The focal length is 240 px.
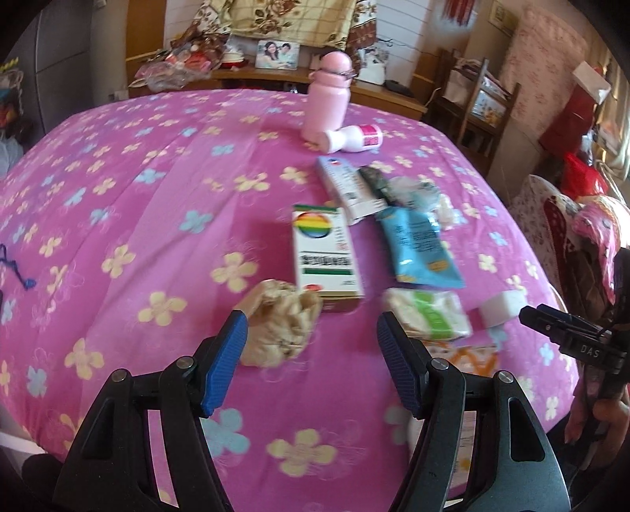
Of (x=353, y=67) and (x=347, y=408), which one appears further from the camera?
(x=353, y=67)

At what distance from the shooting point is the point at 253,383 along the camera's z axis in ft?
0.493

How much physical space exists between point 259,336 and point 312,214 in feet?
0.421

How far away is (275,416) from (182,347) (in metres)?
0.085

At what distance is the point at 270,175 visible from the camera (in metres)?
0.305

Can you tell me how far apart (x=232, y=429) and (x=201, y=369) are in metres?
0.096

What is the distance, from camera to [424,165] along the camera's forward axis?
0.433m

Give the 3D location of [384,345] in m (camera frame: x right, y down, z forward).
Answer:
(0.033, 0.040, 0.102)

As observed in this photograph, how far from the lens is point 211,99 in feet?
1.662

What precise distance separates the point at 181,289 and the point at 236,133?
0.316 m

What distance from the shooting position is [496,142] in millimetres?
1135

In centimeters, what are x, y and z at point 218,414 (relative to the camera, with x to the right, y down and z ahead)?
(-6.4, 10.7, 13.1)

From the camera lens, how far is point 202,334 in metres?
0.164

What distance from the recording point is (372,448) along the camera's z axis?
0.429ft

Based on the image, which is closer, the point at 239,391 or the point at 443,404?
the point at 443,404

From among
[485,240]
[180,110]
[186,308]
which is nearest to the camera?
[186,308]

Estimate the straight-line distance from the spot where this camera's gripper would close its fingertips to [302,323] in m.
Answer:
0.017

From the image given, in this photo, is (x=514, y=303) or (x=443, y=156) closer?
(x=514, y=303)

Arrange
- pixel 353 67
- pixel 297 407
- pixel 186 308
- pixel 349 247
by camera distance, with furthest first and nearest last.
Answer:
pixel 353 67 → pixel 349 247 → pixel 186 308 → pixel 297 407

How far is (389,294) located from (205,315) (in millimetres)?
153

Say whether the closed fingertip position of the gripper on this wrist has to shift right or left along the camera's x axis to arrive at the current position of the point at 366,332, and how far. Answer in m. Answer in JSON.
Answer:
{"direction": "right", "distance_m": 0.045}

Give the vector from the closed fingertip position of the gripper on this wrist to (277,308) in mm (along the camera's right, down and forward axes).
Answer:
(-21, -4, 16)

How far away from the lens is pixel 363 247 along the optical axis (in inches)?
9.84

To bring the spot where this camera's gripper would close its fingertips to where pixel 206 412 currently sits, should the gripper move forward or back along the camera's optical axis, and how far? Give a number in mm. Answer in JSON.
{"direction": "back", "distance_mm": 72}

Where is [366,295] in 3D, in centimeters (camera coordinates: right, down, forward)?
(4.9, 3.4, 21.4)

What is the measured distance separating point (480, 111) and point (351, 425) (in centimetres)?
170.0

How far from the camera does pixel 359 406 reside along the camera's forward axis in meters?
0.151
